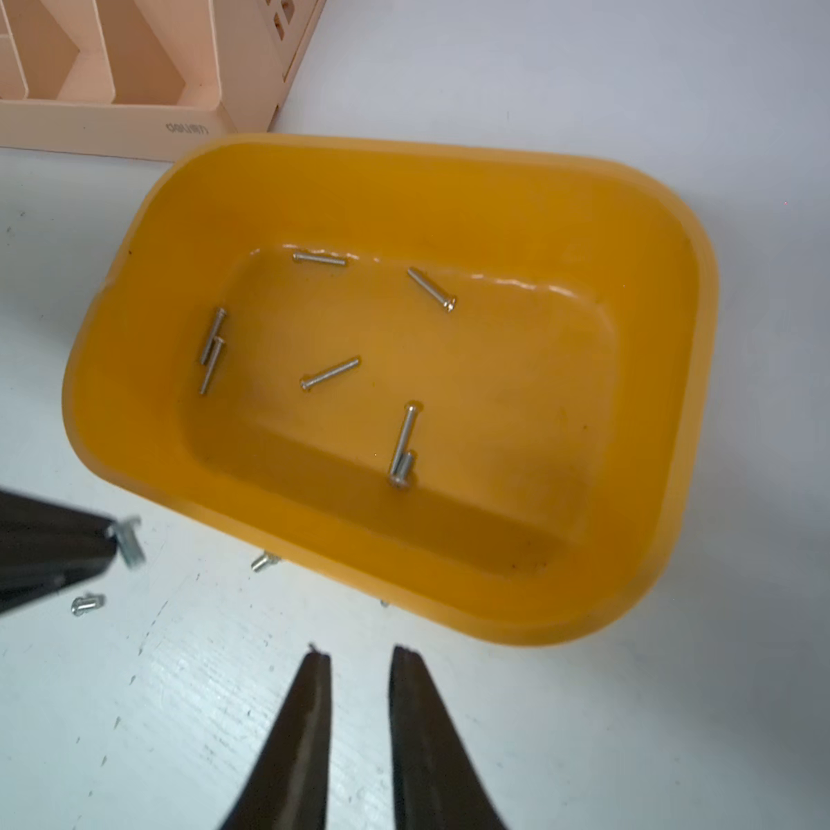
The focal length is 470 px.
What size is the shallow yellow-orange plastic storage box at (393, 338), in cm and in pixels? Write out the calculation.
Physical size: about 24.8 cm
Endpoints: (127, 234), (693, 457)
Apparent size = sqrt((693 - 127)^2 + (457 - 234)^2) = 608 px
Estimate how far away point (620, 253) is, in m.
0.190
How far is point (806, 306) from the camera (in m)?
0.200
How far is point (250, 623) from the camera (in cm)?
22.2
